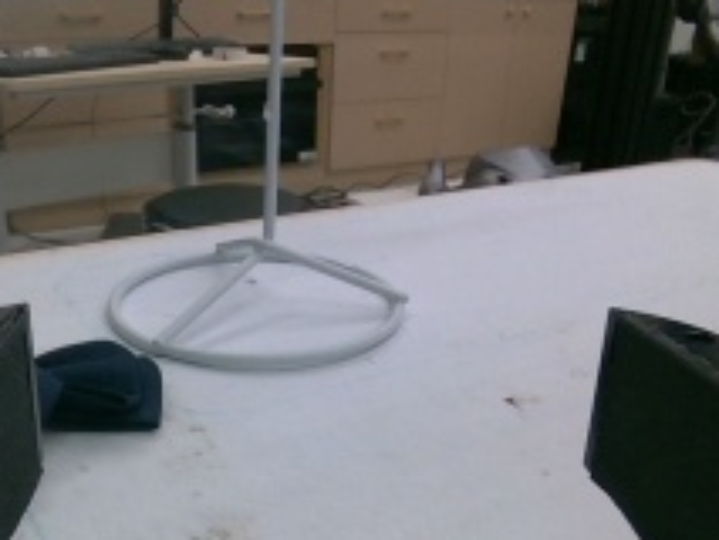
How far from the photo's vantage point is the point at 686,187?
0.63m

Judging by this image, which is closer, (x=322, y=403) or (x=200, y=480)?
(x=200, y=480)

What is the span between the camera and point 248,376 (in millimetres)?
282

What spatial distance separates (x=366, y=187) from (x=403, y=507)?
3.08m

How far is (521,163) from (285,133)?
0.93 m

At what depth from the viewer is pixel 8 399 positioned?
85 millimetres

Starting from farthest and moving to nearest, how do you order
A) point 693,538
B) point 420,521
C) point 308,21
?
point 308,21
point 420,521
point 693,538

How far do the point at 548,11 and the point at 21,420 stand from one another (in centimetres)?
376.9

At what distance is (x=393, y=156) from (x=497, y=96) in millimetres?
615

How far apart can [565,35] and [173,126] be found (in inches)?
90.82

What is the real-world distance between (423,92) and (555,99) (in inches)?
32.13

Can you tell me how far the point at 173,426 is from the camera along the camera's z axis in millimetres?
245

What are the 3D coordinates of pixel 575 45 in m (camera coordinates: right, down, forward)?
(1.010, -1.070, 3.782)

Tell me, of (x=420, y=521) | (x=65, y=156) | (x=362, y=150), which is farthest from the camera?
(x=362, y=150)

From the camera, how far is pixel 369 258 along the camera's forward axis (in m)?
0.42

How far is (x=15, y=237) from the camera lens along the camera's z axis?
2.33 meters

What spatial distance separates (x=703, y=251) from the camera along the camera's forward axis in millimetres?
467

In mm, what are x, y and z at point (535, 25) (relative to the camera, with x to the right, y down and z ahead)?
(768, -1098, 3533)

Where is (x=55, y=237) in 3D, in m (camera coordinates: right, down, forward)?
(-1.042, -0.113, 2.402)

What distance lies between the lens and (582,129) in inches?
154.02

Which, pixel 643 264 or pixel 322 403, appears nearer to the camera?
pixel 322 403

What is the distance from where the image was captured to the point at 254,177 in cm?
292.4

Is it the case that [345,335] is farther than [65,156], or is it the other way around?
[65,156]
